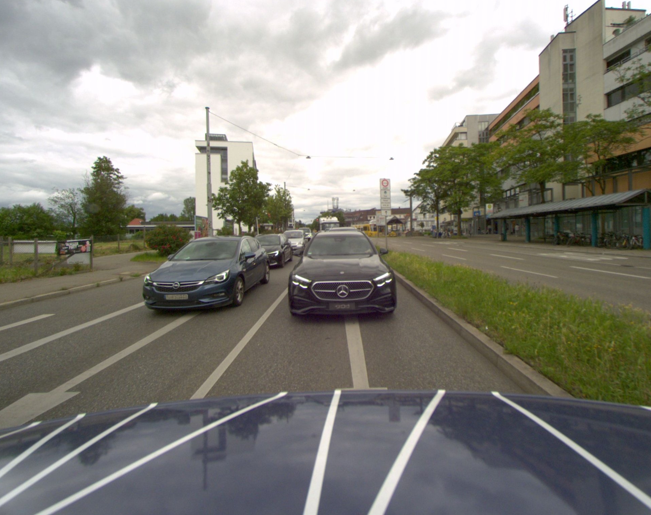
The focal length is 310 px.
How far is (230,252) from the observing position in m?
9.03

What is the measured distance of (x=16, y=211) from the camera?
40547 mm

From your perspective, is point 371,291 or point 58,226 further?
point 58,226

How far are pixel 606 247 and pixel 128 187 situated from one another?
2631 inches

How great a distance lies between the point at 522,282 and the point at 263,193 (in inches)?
1001

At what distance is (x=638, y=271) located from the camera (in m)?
12.3

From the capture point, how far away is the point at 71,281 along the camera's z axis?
11027 millimetres

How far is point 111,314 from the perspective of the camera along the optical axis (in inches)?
267

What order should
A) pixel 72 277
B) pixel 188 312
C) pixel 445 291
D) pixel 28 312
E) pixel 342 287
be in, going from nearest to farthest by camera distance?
pixel 342 287 → pixel 188 312 → pixel 445 291 → pixel 28 312 → pixel 72 277

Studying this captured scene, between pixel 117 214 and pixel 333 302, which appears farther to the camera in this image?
pixel 117 214

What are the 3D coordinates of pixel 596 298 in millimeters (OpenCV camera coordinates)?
(6603, 983, 7221)

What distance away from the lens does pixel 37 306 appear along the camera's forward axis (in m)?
7.83

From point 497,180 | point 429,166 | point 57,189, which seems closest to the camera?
point 497,180

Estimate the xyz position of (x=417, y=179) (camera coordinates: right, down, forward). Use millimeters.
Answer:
(14022, -11809, 45078)

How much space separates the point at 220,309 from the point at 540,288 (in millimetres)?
8425

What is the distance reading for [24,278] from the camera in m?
10.5

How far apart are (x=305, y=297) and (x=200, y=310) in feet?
7.09

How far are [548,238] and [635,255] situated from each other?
15561mm

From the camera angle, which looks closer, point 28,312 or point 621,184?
point 28,312

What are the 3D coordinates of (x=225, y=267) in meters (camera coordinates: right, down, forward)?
(-2.03, 0.19, 6.47)

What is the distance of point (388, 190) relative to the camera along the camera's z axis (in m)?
16.0

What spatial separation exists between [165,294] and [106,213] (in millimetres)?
54952

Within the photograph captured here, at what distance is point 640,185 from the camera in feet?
85.3
